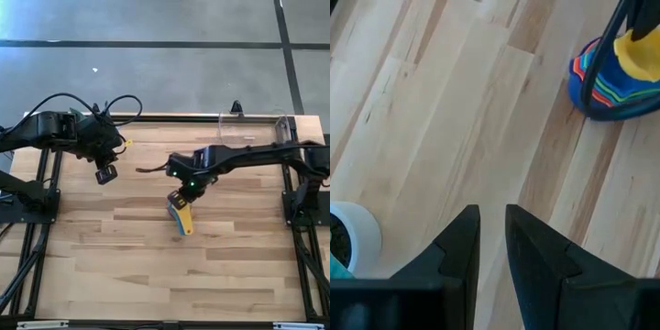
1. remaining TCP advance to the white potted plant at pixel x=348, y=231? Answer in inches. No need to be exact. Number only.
6
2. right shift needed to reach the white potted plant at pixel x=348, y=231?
No
